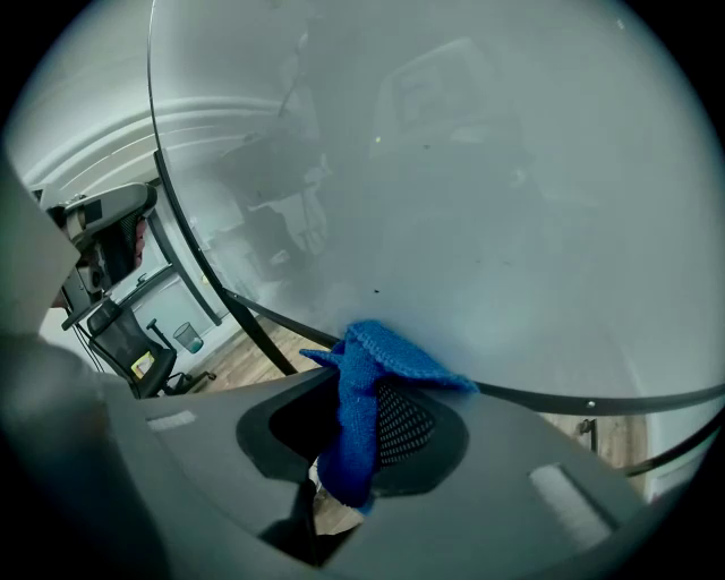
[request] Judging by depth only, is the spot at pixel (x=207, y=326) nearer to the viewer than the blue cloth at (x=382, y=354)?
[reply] no
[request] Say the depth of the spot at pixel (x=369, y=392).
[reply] 9.0cm
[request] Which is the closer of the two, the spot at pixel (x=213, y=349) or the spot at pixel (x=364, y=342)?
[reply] the spot at pixel (x=364, y=342)
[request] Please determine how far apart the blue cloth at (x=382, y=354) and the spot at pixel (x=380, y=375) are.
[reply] 1.4cm
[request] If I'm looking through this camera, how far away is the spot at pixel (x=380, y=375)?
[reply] 9.4cm
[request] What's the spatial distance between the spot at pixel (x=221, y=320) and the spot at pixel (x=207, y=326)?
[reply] 17.2cm
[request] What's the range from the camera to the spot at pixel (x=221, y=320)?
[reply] 160.4cm
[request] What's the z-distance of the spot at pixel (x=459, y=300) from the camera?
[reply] 6.3cm
